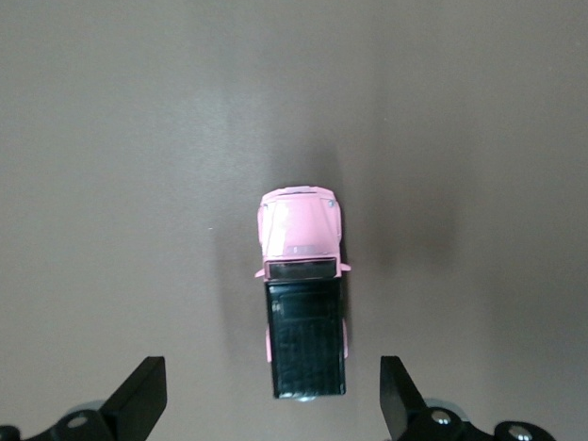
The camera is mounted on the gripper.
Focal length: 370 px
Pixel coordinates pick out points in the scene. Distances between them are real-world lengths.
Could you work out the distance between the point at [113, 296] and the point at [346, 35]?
About 232mm.

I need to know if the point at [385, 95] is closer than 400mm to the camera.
Yes.

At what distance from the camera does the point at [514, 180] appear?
About 239mm.

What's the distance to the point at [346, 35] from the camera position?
About 232mm.

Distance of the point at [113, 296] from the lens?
About 250mm.

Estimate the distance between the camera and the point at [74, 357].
About 254mm.

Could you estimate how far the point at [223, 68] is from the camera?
About 235mm.

